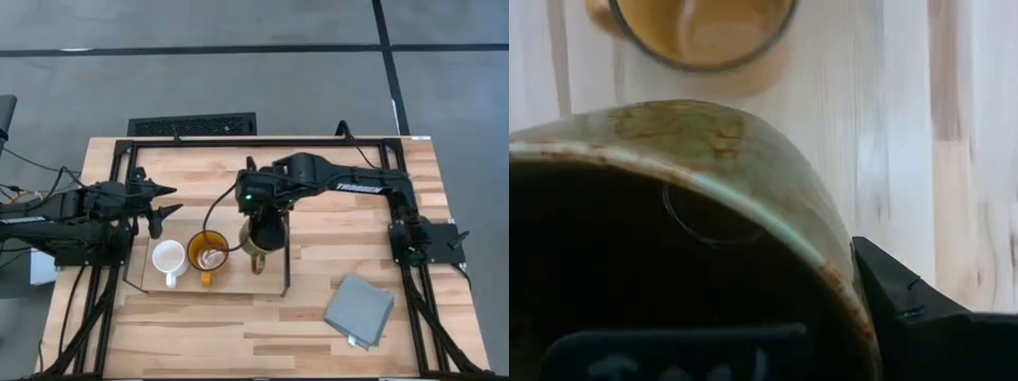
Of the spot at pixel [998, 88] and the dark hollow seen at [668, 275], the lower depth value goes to the dark hollow seen at [668, 275].
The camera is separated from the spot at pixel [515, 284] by 11 cm.
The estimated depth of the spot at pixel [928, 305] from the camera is 6 cm.
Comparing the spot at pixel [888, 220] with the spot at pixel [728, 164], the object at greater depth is the spot at pixel [888, 220].
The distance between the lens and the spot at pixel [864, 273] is 8 cm.
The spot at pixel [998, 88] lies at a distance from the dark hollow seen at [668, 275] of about 35 cm.
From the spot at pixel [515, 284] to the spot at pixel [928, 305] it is 11 cm.
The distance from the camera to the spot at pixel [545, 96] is 36 cm.
